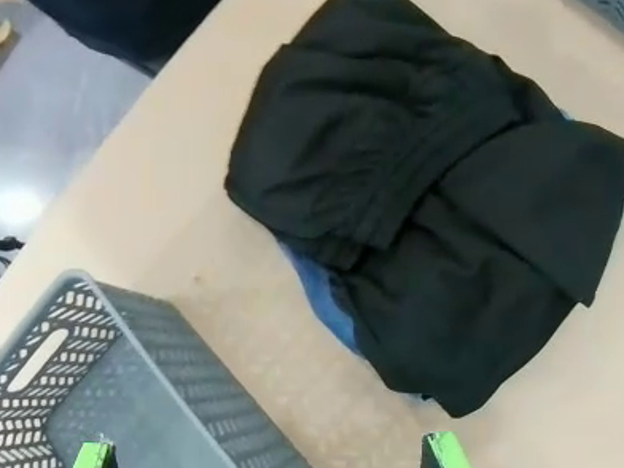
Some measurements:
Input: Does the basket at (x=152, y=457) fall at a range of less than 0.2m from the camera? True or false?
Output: False.
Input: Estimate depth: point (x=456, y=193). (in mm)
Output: 385
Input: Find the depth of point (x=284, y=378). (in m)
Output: 0.467
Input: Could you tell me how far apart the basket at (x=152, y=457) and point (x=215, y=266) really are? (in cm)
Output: 18.6
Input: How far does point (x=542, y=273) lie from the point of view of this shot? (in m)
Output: 0.359
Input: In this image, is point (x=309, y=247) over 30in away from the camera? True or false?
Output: False.
